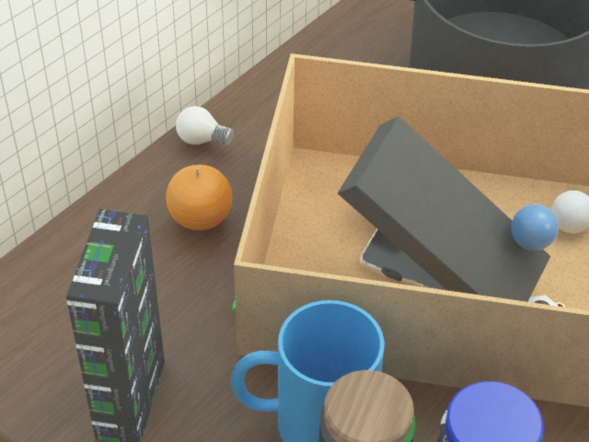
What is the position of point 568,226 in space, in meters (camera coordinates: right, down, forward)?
(0.252, 0.005, 1.107)

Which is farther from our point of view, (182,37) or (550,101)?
(182,37)

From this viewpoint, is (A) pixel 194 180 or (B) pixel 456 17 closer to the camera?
(A) pixel 194 180

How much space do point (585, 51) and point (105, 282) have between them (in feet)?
1.860

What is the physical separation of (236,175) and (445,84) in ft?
0.736

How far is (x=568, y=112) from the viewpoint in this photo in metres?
1.106

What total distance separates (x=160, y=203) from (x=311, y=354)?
257mm

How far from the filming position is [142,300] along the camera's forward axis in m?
0.908

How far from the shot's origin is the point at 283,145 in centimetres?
112.3

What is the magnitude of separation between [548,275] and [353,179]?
22.8cm

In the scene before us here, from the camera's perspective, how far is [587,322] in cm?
92.3

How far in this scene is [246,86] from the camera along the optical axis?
1.265 m

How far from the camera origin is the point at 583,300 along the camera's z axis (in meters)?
1.074

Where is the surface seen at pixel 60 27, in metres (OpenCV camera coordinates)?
(-0.214, -0.177, 1.098)

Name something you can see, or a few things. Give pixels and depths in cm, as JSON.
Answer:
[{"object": "box", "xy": [439, 216], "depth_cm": 100.3}, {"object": "ball", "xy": [571, 211], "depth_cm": 110.1}]

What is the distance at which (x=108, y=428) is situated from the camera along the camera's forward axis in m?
0.958

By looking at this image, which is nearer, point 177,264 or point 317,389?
point 317,389

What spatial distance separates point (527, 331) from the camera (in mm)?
943
